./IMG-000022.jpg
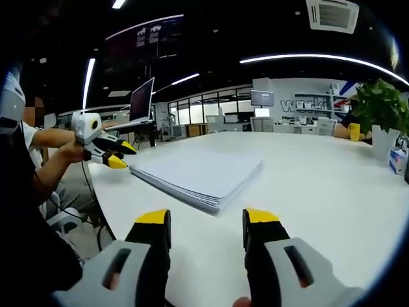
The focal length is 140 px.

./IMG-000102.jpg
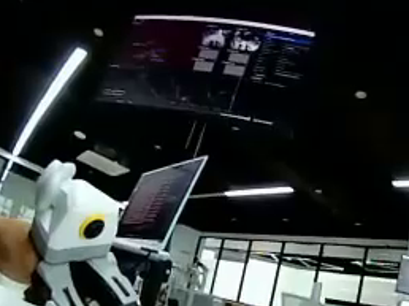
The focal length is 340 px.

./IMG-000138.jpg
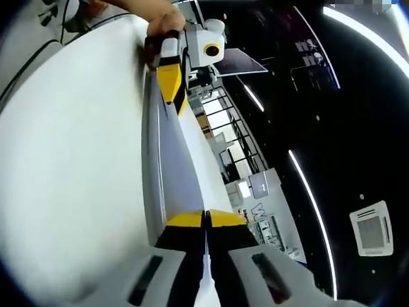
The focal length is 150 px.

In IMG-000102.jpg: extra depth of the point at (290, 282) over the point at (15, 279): 478.3 cm
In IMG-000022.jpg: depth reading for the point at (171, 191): 22.2 cm
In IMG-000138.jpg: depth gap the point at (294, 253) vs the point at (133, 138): 345.6 cm
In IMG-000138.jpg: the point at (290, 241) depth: 386.3 cm
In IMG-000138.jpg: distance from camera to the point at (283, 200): 470.3 cm
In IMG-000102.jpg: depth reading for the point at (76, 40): 302.6 cm
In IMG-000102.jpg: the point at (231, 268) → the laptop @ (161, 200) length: 515.0 cm
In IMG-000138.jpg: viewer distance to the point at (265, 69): 54.3 cm
